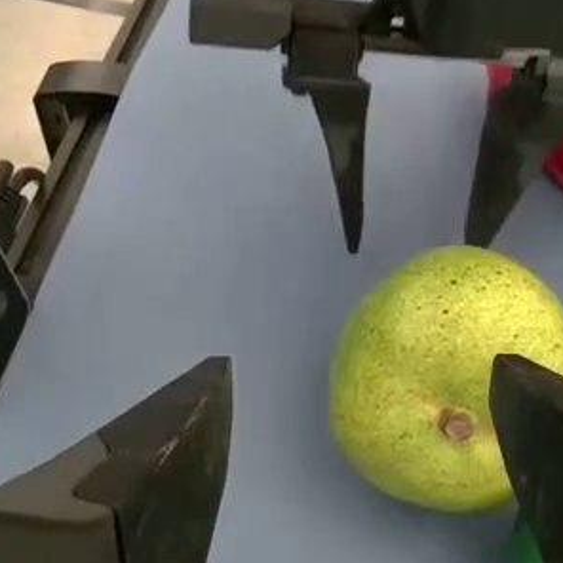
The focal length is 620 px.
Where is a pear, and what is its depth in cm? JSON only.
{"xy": [465, 307], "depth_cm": 17.0}
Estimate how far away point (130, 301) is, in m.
0.236
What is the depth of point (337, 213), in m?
0.280
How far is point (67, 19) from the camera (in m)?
1.684
